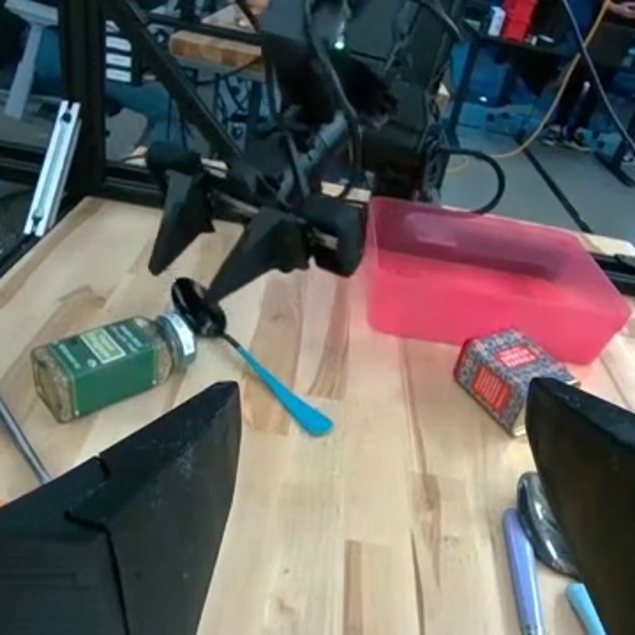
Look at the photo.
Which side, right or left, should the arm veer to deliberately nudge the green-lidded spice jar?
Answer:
left
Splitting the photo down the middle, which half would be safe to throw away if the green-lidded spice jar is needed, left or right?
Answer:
right
